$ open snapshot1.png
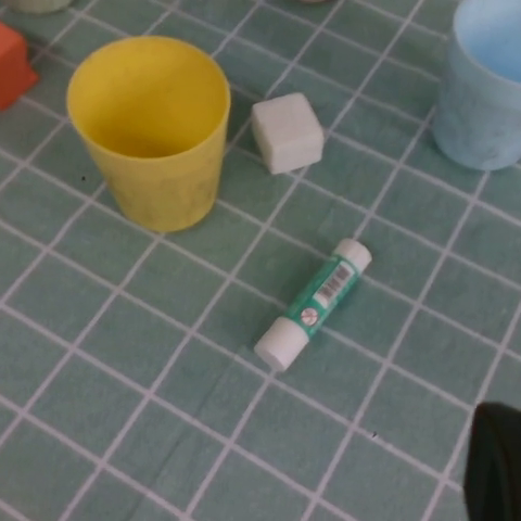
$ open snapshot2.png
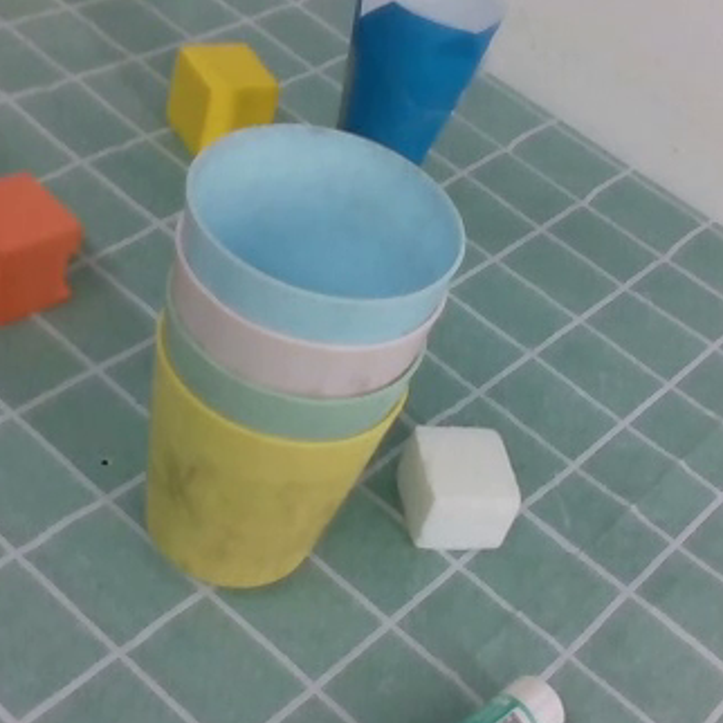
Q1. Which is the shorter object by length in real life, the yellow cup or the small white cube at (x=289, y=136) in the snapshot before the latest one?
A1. The small white cube.

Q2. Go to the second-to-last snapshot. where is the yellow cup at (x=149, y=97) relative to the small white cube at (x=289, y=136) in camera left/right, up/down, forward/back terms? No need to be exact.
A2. 9 cm to the left, 2 cm up, 3 cm back.

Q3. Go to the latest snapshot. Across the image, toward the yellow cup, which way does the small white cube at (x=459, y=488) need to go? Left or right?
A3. Left.

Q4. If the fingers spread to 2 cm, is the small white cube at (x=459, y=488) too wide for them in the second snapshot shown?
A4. Yep.

